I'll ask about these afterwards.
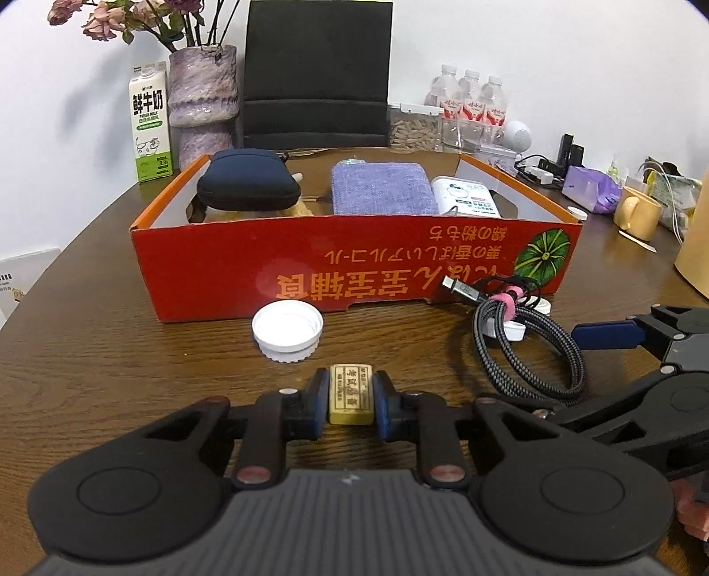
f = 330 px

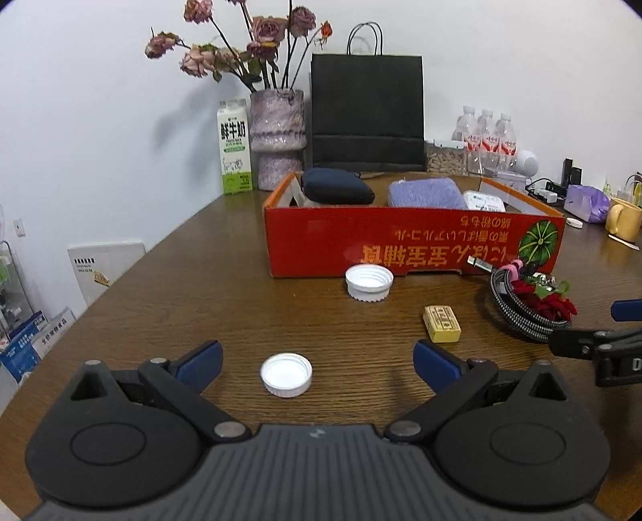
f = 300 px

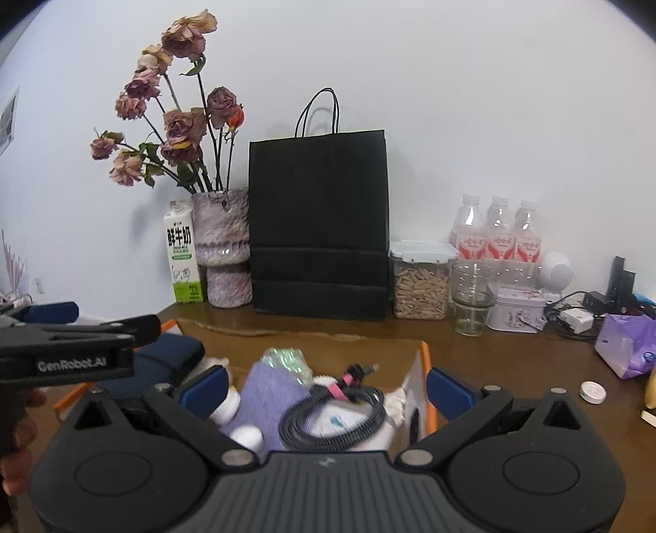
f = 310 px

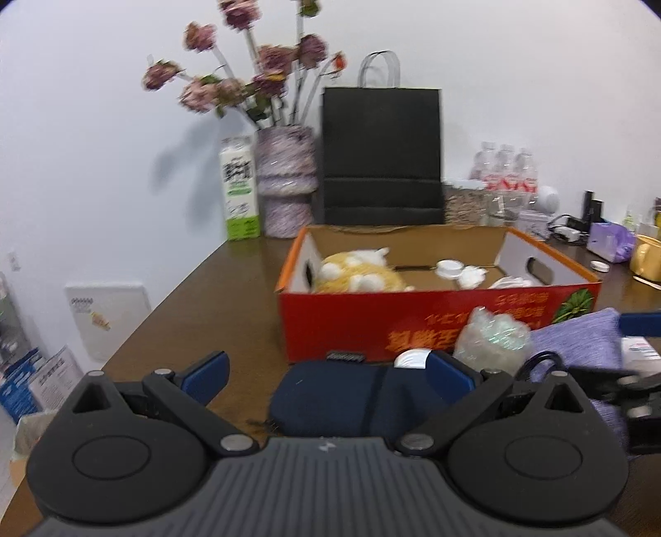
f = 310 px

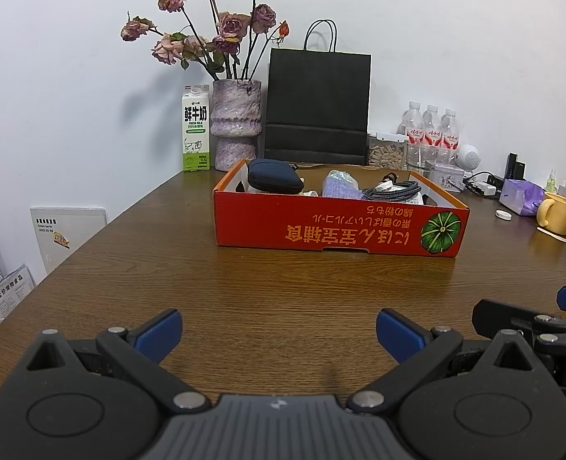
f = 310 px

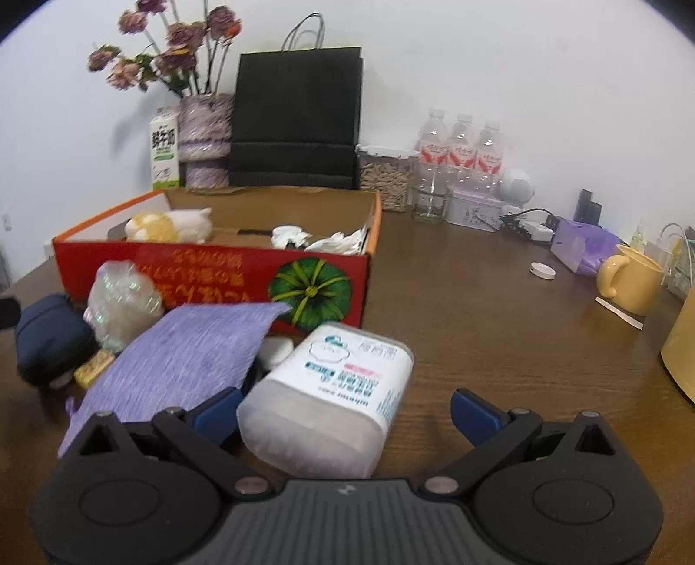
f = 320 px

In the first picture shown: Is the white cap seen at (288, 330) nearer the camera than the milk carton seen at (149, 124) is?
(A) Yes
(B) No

A

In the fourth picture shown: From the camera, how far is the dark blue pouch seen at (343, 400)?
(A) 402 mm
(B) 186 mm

B

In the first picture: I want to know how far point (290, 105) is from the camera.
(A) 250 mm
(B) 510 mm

B

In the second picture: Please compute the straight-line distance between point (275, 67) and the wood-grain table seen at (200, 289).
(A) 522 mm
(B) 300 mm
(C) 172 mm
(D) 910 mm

A

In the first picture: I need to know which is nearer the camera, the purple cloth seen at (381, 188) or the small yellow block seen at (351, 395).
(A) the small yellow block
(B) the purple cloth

A

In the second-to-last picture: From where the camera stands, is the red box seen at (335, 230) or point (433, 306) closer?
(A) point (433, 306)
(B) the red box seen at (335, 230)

A

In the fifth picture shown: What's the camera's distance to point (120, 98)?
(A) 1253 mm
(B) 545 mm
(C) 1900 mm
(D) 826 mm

D

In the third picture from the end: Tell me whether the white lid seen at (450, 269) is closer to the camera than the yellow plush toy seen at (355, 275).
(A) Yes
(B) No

B

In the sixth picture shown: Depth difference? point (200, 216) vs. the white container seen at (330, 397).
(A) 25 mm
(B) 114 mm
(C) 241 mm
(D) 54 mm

C

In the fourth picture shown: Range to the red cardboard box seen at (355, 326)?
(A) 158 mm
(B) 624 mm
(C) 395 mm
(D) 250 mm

D

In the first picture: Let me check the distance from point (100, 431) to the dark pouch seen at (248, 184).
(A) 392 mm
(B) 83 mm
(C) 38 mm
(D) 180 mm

D

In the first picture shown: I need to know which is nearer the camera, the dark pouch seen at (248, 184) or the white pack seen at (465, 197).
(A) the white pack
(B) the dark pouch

B

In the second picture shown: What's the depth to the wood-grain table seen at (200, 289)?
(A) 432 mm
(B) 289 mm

B

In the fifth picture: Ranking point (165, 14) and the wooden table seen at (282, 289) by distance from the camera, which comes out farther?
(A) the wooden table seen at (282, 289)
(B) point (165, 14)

B

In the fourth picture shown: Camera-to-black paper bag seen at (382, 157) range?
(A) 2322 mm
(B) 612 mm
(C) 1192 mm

B

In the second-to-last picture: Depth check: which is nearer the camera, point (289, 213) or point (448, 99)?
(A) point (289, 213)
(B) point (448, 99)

A

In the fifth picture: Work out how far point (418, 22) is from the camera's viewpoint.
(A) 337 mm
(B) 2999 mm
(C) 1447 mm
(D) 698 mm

D

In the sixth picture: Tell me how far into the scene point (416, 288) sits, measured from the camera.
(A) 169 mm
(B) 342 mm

B

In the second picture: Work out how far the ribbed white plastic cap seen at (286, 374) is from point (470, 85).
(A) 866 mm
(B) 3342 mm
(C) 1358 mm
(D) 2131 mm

A

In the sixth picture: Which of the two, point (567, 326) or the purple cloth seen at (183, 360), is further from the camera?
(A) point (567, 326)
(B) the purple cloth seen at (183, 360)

A

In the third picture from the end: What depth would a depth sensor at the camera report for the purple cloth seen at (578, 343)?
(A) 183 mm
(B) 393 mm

A

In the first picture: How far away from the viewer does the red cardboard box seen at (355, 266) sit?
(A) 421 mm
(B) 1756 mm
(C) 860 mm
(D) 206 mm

D

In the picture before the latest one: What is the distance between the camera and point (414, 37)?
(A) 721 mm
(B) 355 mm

A

